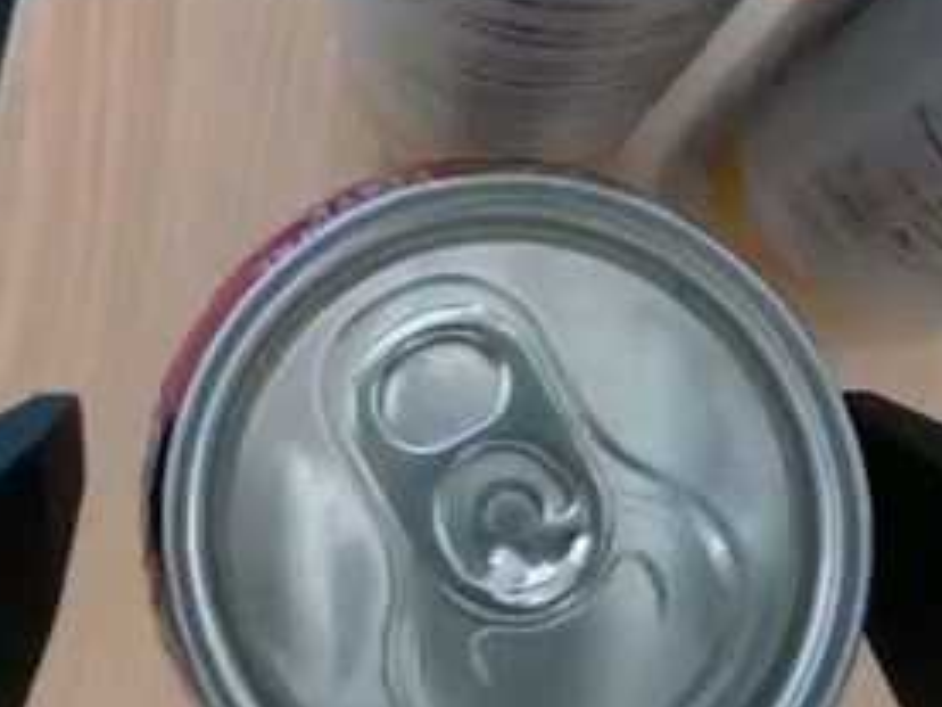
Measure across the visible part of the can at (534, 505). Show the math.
True size ≈ 5.4 cm
Edges: (148, 505), (865, 505)
Apparent size = 865 - 148 = 717 px
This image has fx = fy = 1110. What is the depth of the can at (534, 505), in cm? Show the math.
Distance = focal length · true size / apparent size = 1110 · 5.4 / 717 = 8.4 cm
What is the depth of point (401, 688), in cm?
8.2
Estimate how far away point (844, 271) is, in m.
0.153
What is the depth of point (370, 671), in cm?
8.2
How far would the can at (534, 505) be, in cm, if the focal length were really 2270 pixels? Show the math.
Distance = focal length · true size / apparent size = 2270 · 5.4 / 717 = 17.1 cm
